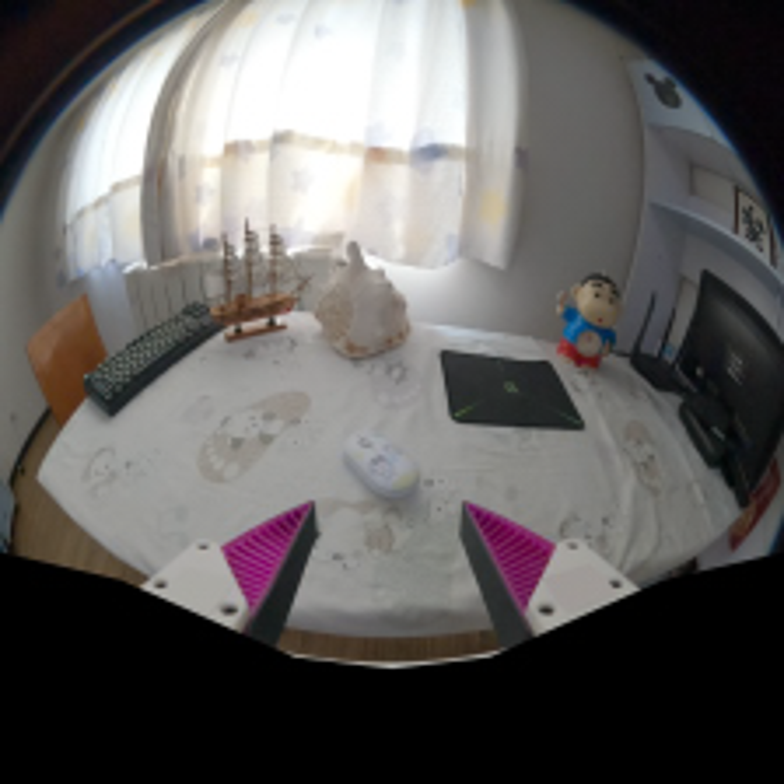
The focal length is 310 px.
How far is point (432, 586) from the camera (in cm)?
24.5
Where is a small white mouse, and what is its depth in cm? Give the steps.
Pixel: (383, 467)
Endpoints: (365, 479), (395, 449)
Apparent size = √((395 - 365)² + (479 - 449)²) = 42 px
True size ≈ 4.9 cm
Depth = focal length · true size / apparent size = 310 · 4.9 / 42 = 36.2 cm
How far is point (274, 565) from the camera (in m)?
0.09
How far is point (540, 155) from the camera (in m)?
0.58
